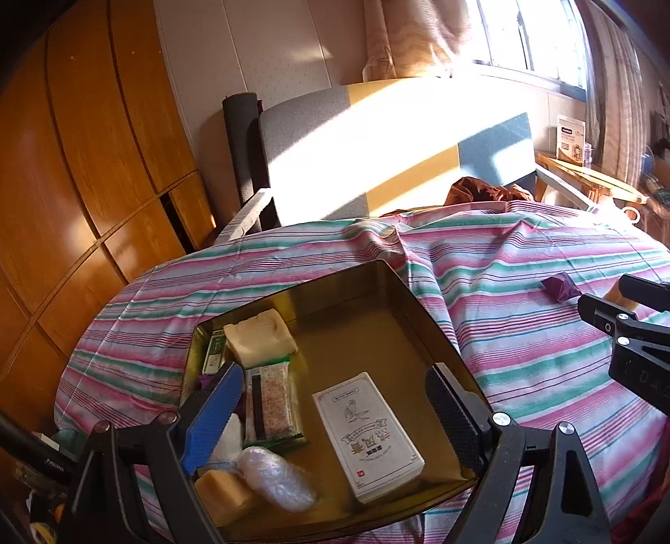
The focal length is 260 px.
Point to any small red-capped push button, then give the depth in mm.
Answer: Small red-capped push button not visible
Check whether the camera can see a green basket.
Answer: No
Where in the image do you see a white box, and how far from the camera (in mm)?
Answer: (368, 431), 168 mm
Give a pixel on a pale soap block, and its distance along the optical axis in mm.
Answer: (260, 337), 293 mm
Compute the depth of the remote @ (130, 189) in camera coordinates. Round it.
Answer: No remote in view
